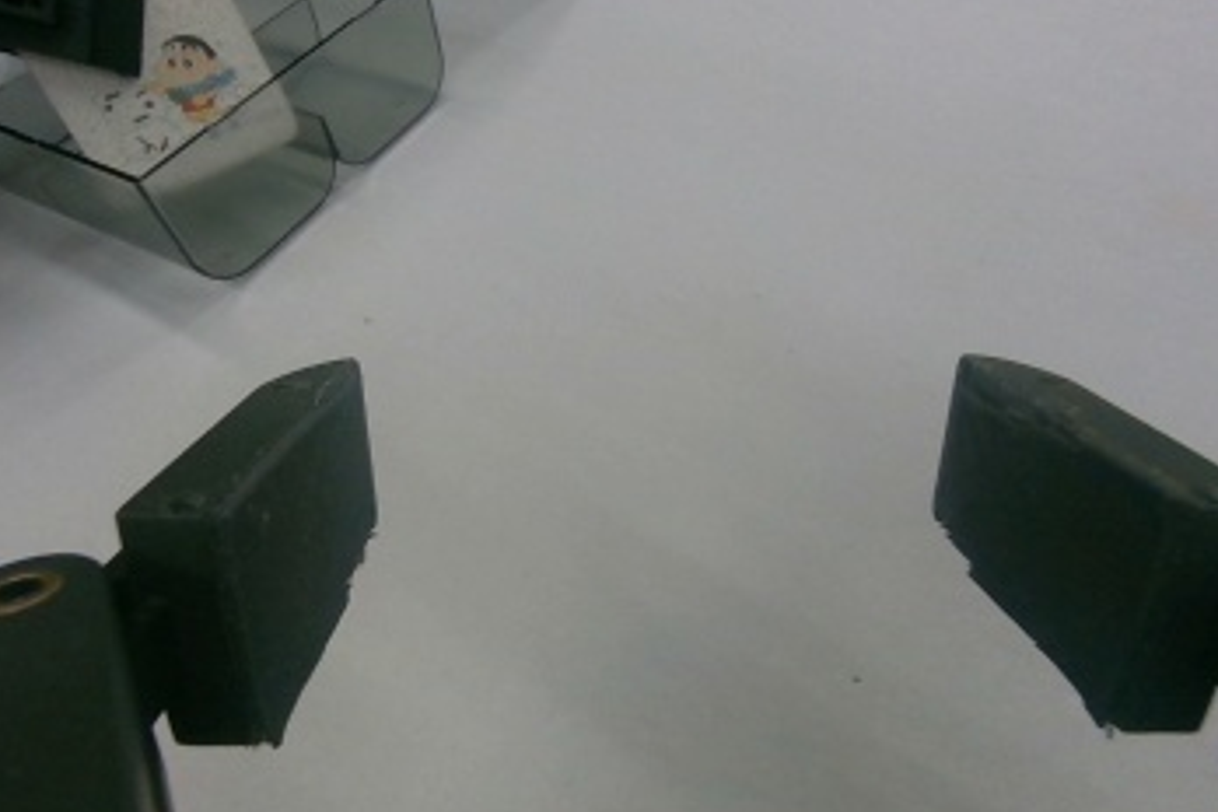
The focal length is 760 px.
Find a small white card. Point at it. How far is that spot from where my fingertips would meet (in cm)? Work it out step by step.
Where the fingertips would meet: at (660, 453), depth: about 11.2 cm
Small white card: at (134, 120), depth: about 22.0 cm
Forward = object depth - fingertip depth = 22.0 - 11.2 = 10.8 cm
Right of the fingertips: about -14.5 cm
Down from the fingertips: about -9.1 cm
Total distance = sqrt(forward^2 + right^2 + down^2) = sqrt(10.8^2 + (-14.5)^2 + (-9.1)^2) = 20.2 cm
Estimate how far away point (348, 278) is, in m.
0.228
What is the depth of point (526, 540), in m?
0.172
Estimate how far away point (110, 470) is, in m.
0.192
